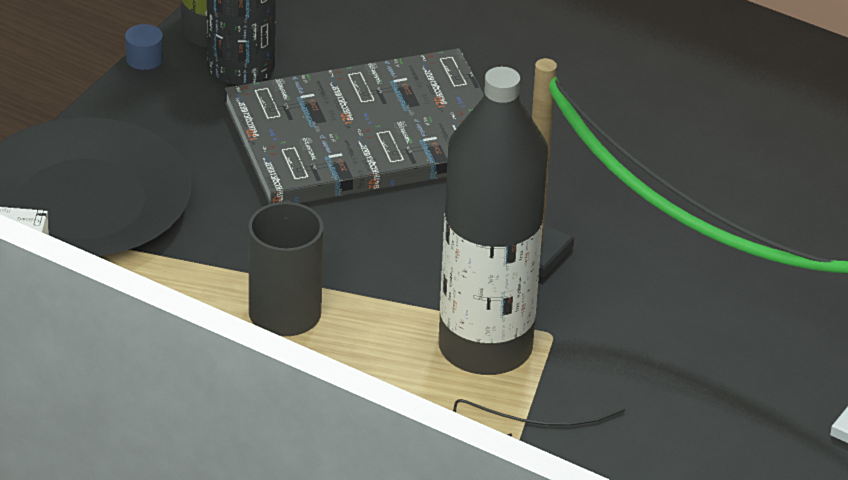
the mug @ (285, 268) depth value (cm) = 305
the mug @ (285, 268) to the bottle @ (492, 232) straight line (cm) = 21
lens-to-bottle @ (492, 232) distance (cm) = 296
